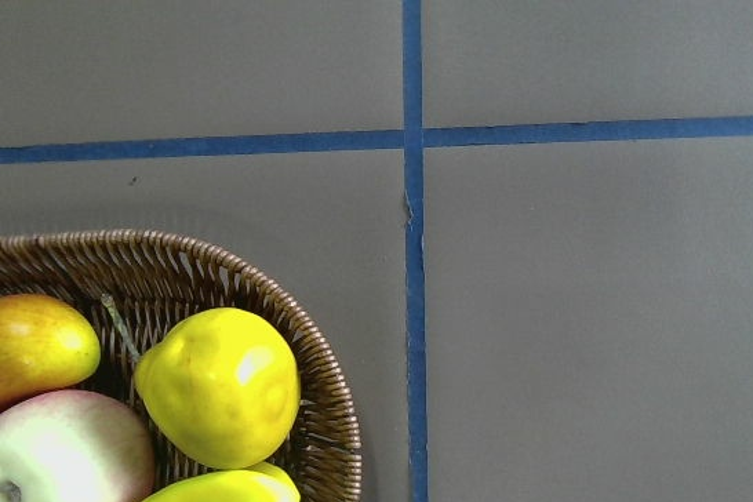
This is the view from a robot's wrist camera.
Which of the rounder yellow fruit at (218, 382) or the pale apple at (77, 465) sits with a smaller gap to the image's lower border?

the pale apple

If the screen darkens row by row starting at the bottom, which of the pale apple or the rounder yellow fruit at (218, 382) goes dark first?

the pale apple

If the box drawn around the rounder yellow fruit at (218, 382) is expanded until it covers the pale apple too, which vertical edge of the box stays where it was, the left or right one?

right

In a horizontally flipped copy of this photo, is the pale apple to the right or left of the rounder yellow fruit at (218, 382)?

right

